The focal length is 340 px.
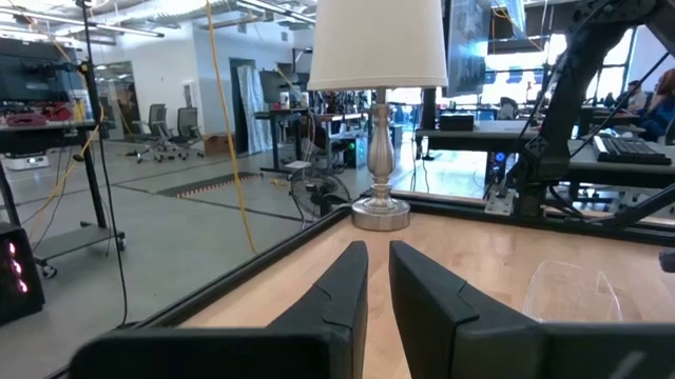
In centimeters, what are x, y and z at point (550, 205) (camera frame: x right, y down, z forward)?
(43.7, 2.7, 70.6)

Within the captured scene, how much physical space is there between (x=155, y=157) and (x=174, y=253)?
12.187 feet

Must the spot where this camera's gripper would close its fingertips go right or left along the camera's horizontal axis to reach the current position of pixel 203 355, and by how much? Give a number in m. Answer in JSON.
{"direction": "left", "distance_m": 0.025}

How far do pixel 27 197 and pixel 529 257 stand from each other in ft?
15.612

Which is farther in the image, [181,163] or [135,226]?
[181,163]

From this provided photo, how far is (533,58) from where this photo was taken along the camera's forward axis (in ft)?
14.252

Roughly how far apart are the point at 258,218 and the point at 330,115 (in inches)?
63.77

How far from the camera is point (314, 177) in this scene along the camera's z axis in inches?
140.03

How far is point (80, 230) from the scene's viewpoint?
2626 mm

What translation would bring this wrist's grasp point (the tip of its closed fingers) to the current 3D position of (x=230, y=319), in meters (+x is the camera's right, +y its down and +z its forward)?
(-0.146, 0.138, 0.312)

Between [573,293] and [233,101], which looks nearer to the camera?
[573,293]

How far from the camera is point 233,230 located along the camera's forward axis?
9.563 feet

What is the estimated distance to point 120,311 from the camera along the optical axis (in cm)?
184.7

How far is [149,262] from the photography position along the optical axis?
7.739 feet

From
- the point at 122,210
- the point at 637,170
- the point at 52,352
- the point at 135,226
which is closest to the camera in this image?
the point at 637,170

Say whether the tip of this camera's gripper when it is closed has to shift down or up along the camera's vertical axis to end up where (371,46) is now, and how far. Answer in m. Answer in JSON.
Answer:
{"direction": "up", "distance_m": 0.276}

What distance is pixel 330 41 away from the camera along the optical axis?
2.025 feet

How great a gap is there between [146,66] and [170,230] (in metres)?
3.898

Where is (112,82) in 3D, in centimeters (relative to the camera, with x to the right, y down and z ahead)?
(-371.1, -180.1, 550.3)

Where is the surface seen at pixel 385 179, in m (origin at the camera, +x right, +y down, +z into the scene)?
(0.094, -0.028, 0.713)

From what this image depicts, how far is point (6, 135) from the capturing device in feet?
6.334

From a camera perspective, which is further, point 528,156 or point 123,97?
point 123,97

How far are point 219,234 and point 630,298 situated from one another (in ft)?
9.111

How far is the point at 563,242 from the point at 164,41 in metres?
6.356

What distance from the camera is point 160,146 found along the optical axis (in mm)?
5682

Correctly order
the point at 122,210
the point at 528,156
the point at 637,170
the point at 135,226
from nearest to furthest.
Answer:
1. the point at 528,156
2. the point at 637,170
3. the point at 135,226
4. the point at 122,210

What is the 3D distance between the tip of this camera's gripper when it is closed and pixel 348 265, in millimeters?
25
